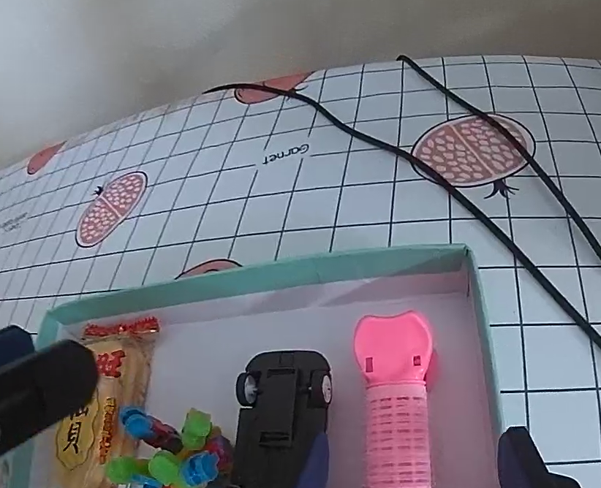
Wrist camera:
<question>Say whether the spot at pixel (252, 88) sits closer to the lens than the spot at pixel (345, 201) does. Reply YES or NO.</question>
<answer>NO</answer>
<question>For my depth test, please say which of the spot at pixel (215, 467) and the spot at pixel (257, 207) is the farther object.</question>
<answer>The spot at pixel (257, 207)</answer>
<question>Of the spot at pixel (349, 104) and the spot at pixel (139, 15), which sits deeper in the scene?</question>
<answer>The spot at pixel (139, 15)</answer>
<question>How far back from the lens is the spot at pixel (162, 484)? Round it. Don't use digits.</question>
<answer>Fourteen centimetres</answer>
